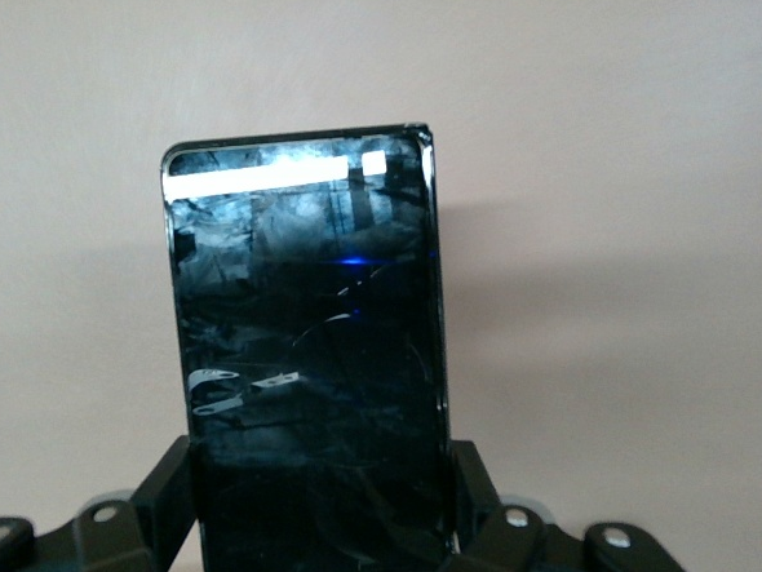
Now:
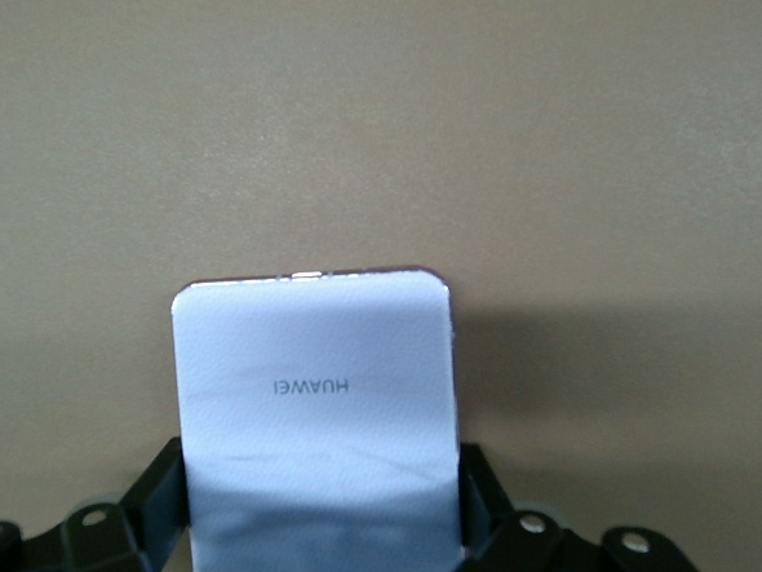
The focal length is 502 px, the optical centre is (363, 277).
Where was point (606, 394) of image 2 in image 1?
[495, 238]
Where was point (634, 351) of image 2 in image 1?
[509, 213]
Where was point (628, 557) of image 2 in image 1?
on the gripper
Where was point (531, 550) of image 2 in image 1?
on the gripper
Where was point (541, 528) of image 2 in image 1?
on the gripper
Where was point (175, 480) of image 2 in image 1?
on the gripper
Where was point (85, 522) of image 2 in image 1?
on the gripper
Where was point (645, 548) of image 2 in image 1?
on the gripper
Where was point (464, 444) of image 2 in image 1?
on the gripper
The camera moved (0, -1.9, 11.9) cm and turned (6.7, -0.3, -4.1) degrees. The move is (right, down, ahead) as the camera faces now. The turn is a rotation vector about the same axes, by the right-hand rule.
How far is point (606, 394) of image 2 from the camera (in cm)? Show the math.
In image 1: (495, 238)
Lens distortion: small
With the camera's turn undone = (495, 238) rotated by (-6.7, 0.3, 4.1) degrees = (498, 306)
Disparity in x = 498 − 606 = -108 px
Pixels from centre = 498 − 363 = 135 px
Depth = (focal length × move right − pixels from centre × move ahead) / disparity = (502 × 0 − 135 × 11.9) / (-108) = (0 − 1606.5) / (-108) = -1606.5 / (-108) = 14.9 cm
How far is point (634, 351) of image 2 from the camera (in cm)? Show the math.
In image 1: (509, 213)
Lens distortion: small
With the camera's turn undone = (509, 213) rotated by (-6.7, 0.3, 4.1) degrees = (513, 283)
Disparity in x = 513 − 634 = -121 px
Pixels from centre = 513 − 363 = 150 px
Depth = (focal length × move right − pixels from centre × move ahead) / disparity = (502 × 0 − 150 × 11.9) / (-121) = (0 − 1785) / (-121) = -1785 / (-121) = 14.8 cm
